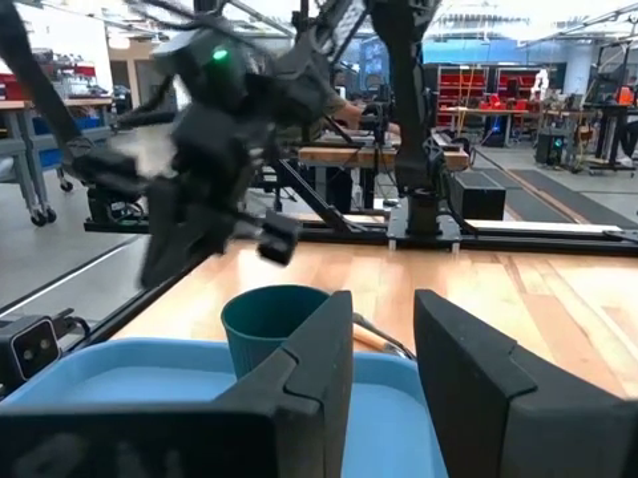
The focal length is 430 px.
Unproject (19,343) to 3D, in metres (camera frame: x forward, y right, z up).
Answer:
(0.385, -0.255, -0.089)

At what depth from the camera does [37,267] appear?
265.3cm

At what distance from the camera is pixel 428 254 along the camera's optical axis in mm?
703

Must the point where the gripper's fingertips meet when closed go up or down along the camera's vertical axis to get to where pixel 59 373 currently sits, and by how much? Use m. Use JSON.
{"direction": "down", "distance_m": 0.099}

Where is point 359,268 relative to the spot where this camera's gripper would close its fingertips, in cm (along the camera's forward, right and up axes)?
(54.9, 4.5, -2.8)

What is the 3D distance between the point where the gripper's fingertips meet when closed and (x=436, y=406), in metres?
0.028

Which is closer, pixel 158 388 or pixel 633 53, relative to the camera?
pixel 158 388

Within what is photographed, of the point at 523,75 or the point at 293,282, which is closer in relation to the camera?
the point at 293,282

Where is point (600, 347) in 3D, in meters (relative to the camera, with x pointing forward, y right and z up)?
(0.431, 0.296, -0.114)

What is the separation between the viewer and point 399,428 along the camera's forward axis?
33.5cm

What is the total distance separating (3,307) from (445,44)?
14.676ft

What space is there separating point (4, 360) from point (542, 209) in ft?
11.435

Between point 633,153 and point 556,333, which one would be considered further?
point 633,153

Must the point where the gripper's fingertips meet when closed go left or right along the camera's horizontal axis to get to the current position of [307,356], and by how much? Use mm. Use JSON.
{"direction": "left", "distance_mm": 20}

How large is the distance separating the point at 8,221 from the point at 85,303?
6.453 feet

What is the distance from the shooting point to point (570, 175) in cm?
429.2

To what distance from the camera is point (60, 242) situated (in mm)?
3091

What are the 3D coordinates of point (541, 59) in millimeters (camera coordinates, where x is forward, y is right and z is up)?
(4460, 2406, 1944)

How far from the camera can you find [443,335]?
0.266 feet

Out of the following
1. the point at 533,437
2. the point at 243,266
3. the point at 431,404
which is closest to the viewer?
the point at 533,437

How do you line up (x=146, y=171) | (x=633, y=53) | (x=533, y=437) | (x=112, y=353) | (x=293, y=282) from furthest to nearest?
(x=633, y=53)
(x=293, y=282)
(x=112, y=353)
(x=146, y=171)
(x=533, y=437)

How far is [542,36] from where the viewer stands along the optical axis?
439.2 cm

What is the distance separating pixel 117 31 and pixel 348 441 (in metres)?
5.062

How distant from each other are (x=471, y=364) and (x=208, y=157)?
12.19 inches

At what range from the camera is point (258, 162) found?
1.219ft

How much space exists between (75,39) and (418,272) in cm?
472.0

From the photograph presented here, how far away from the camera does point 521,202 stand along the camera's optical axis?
11.131 feet
